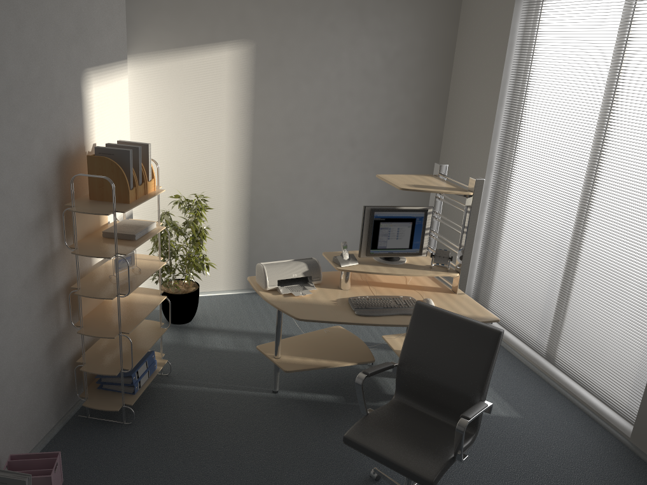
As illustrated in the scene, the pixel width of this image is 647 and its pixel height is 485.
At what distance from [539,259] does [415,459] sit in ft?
8.14

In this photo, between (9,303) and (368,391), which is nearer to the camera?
(9,303)

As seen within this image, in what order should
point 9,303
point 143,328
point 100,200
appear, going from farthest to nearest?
point 143,328
point 100,200
point 9,303

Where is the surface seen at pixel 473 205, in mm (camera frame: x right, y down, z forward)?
(1007, -248, 3799)

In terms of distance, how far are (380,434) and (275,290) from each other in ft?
4.50

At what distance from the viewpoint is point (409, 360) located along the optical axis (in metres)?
3.03

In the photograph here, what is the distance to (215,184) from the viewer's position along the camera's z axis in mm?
5085

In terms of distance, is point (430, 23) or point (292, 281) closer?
point (292, 281)

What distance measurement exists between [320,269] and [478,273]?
6.60ft

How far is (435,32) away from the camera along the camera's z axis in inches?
208

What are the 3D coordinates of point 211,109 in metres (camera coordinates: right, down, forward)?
(-0.96, -1.14, 4.86)

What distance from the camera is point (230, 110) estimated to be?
4.91 m

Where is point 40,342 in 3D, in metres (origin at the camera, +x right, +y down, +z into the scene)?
(-1.59, 0.56, 3.17)

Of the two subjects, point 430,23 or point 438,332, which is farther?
point 430,23

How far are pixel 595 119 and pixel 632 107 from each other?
0.30m

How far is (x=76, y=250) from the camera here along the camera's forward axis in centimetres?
318

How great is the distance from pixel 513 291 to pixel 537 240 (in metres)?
0.54

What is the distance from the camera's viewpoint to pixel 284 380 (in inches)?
162

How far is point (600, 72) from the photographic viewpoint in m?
4.03

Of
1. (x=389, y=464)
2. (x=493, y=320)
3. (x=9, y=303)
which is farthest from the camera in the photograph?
(x=493, y=320)

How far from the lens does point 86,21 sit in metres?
3.26

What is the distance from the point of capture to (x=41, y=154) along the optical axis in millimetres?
2981

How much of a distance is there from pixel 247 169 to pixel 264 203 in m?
0.37
